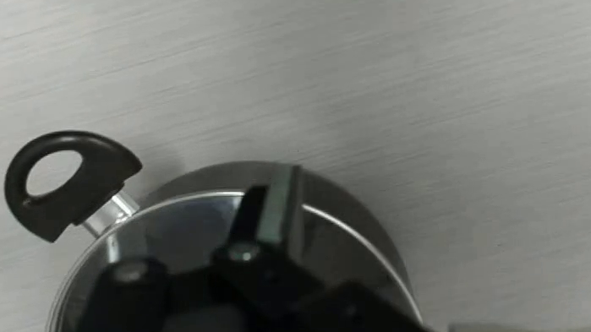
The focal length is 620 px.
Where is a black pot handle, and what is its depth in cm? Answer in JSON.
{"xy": [60, 208], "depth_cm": 38.8}
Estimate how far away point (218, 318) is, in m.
0.11
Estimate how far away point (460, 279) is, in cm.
51.9
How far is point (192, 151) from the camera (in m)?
0.50
